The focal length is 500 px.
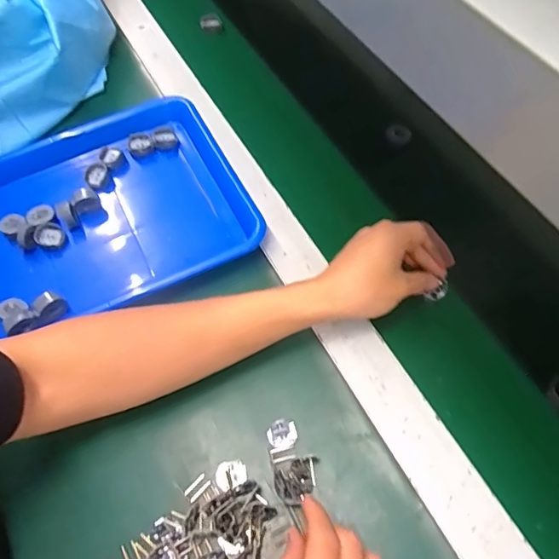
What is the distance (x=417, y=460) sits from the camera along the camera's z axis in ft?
1.288

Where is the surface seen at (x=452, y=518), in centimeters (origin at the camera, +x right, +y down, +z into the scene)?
(12.9, 17.8, 36.9)

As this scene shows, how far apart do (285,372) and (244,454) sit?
0.253ft

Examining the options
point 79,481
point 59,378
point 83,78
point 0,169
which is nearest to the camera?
point 59,378

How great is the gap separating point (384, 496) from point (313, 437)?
0.230ft

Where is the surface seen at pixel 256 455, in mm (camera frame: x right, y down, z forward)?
(-19, 144, 406)

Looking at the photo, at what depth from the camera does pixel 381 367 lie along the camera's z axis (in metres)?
0.433

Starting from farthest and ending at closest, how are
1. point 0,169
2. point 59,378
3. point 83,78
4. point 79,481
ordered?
point 83,78
point 0,169
point 79,481
point 59,378

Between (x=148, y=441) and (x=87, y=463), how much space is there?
5.1 centimetres

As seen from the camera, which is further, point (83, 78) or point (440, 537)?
point (83, 78)

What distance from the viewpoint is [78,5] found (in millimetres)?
608

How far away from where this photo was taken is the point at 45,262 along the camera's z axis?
517 millimetres

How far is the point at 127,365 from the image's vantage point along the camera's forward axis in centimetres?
37.7

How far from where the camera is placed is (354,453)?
400mm

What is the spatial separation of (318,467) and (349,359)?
0.314 ft

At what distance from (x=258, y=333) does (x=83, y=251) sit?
0.241m

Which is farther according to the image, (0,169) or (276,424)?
(0,169)

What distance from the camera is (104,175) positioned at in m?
0.561

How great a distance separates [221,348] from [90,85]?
446 millimetres

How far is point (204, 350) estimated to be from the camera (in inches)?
15.56

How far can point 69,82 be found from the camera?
1.998ft

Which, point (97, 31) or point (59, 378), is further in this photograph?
point (97, 31)

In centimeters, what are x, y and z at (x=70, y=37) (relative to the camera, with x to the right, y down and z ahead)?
(-25.4, -29.3, 60.1)
